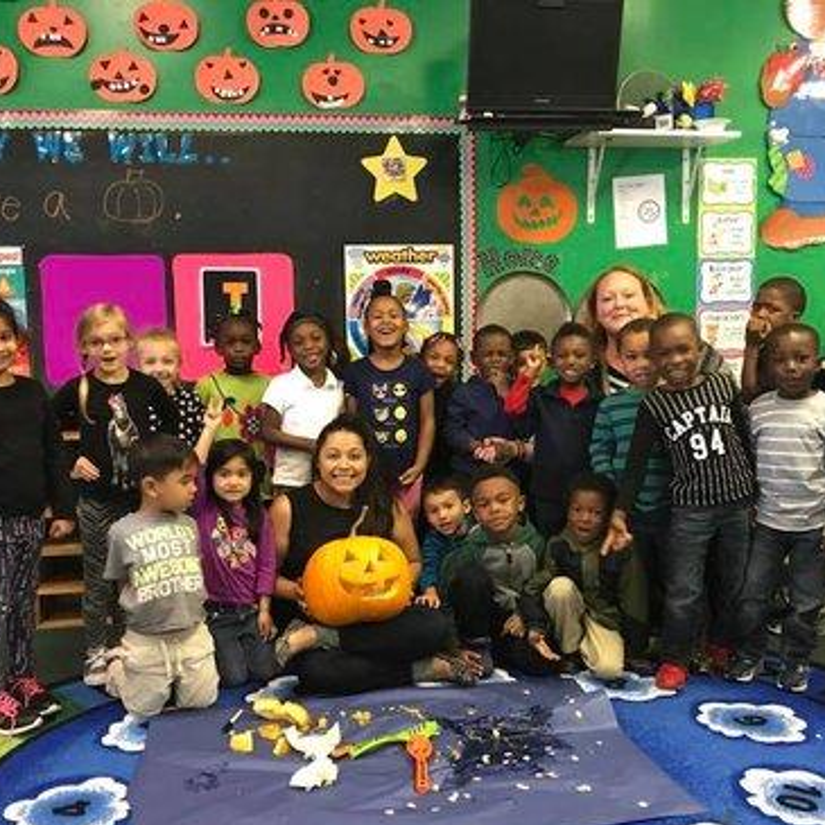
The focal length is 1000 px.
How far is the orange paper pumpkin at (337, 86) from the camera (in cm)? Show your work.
Endpoints: (300, 83), (365, 83)
Actual size: about 29.2 cm
Apparent size = 365 - 300 = 65 px
Distance = focal length * actual size / apparent size = 1000 * 29.2 / 65 = 449.2 cm
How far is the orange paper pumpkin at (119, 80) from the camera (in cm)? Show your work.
Endpoints: (88, 76), (157, 76)
Actual size: about 30.1 cm
Apparent size = 157 - 88 = 69 px
Distance = focal length * actual size / apparent size = 1000 * 30.1 / 69 = 436.2 cm
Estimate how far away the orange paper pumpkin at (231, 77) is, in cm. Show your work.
Endpoints: (194, 78), (260, 78)
Actual size: about 29.5 cm
Apparent size = 260 - 194 = 66 px
Distance = focal length * actual size / apparent size = 1000 * 29.5 / 66 = 447.0 cm
